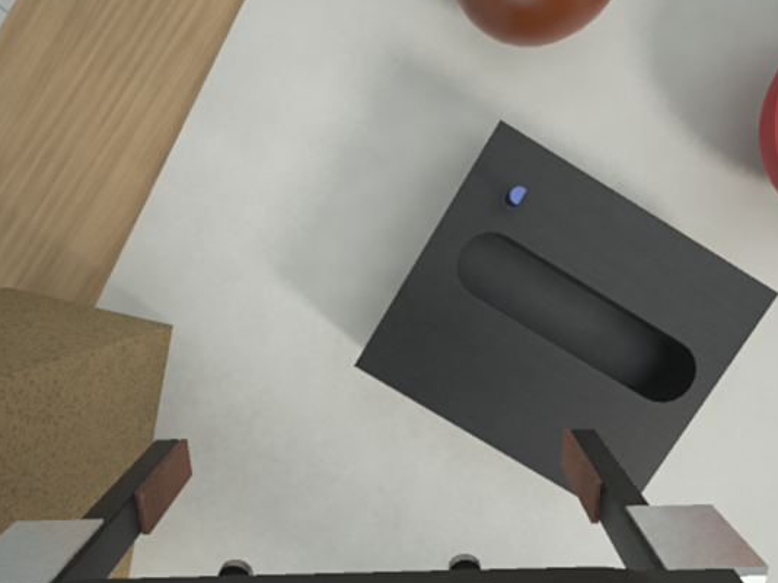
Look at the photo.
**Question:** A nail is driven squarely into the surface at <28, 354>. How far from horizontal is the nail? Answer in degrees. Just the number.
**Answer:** 0

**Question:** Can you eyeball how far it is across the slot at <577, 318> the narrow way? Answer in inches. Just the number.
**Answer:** 1

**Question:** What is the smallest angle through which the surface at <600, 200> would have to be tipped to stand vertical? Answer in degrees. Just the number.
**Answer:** 90

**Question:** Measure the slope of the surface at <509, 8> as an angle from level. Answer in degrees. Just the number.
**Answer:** 66

